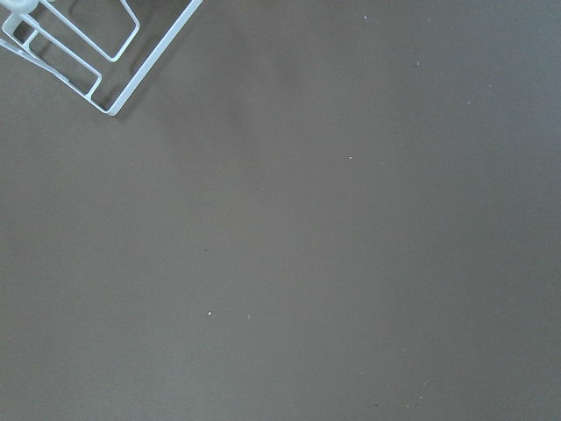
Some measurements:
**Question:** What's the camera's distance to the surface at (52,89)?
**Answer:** 15.6 inches

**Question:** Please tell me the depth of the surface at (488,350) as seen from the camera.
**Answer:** 15.4 inches

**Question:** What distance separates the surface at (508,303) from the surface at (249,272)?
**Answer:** 9.8 inches

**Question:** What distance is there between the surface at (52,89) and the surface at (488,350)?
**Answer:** 19.3 inches

